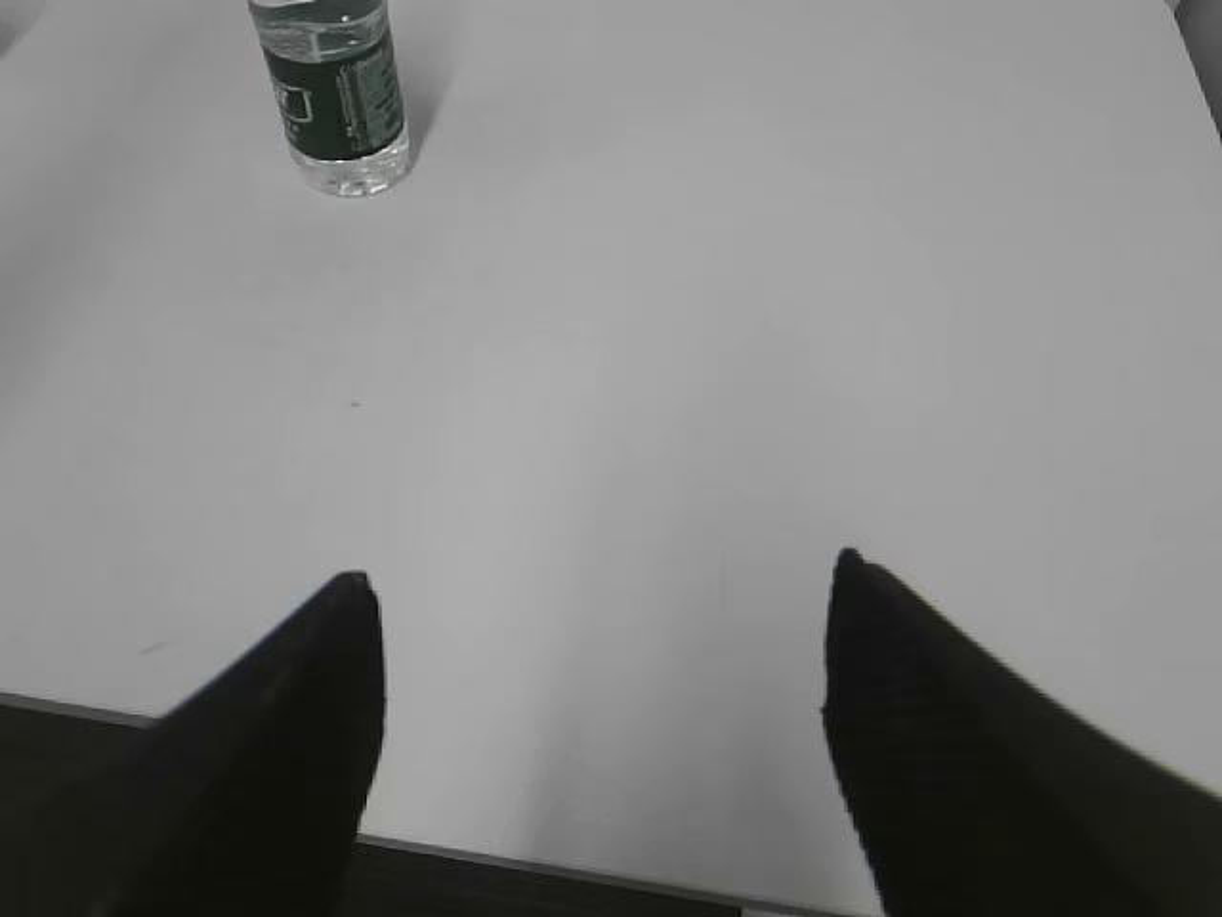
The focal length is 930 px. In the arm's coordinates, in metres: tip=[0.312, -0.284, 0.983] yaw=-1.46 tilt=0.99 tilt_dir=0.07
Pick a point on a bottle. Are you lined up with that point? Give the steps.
Bottle: at (329, 48)
Going straight down, the gripper lands at: (554, 865)
Offset right in the picture ≈ -0.102 m
Offset up in the picture ≈ 0.303 m
Picture right, in the arm's axes = (cos(yaw), sin(yaw)) = (cos(-1.46), sin(-1.46)) = (0.111, -0.994)
Picture up, in the arm's axes = (-sin(yaw), cos(yaw)) = (0.994, 0.111)
Move = offset right × picture right + offset up × picture up = -0.102 × (0.111, -0.994) + 0.303 × (0.994, 0.111) = (0.290, 0.135) m
Goal = tip + move = (0.312, -0.284) + (0.290, 0.135) = (0.602, -0.149) m
Length of the move = √(0.290² + 0.135²) = 0.320 m
Lined up (within 0.02 m)? 0.320 ≥ 0.02, so no
